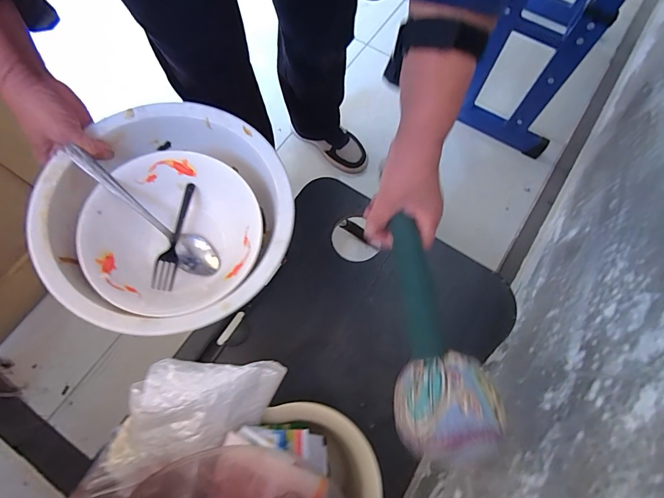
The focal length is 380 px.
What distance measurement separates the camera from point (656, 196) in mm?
427

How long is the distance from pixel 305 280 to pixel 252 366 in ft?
0.715

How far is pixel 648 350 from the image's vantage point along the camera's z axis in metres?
0.307

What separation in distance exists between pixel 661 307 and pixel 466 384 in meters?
0.206

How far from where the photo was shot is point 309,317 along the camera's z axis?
1.850ft

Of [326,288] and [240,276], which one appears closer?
[240,276]

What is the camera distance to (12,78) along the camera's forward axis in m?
0.321

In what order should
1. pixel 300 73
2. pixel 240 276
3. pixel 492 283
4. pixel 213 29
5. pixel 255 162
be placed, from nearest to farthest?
pixel 240 276, pixel 255 162, pixel 213 29, pixel 492 283, pixel 300 73

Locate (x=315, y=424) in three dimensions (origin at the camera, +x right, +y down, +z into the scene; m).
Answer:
(-0.018, 0.193, 0.412)

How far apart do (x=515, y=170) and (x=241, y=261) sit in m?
0.812

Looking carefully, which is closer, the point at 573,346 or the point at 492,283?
the point at 573,346

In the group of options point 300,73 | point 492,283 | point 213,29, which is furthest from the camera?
point 300,73

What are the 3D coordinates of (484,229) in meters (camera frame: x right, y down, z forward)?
(0.364, -0.046, 0.900)

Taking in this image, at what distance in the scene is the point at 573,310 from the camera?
46.1cm

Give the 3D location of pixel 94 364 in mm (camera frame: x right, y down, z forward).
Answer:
(-478, 233, 758)

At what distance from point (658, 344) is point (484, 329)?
25.5cm

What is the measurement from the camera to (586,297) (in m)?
0.450

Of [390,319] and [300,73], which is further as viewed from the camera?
[300,73]

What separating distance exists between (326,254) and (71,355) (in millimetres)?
592

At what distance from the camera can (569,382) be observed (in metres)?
0.383

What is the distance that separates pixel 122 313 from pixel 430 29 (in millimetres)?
339

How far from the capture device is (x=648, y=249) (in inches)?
15.19

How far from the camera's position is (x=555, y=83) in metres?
0.745
